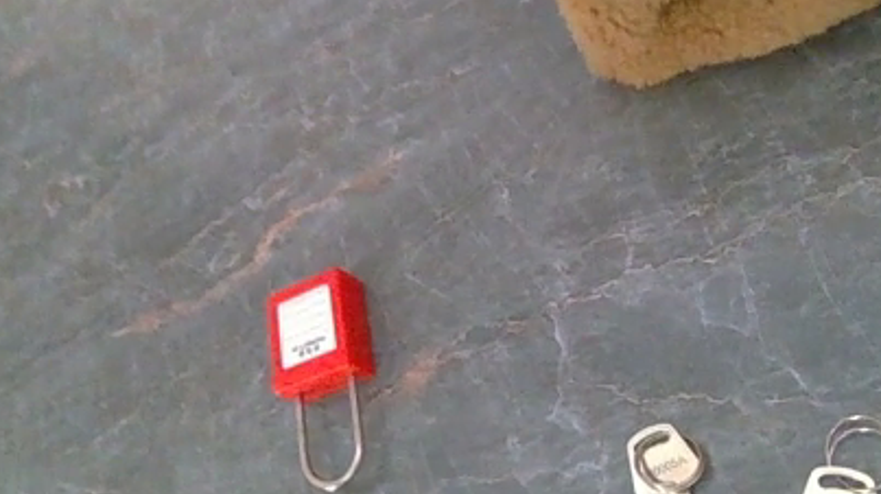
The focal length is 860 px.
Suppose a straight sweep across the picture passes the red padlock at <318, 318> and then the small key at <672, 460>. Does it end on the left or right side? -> right
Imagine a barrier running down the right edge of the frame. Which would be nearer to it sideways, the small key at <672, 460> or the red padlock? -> the small key
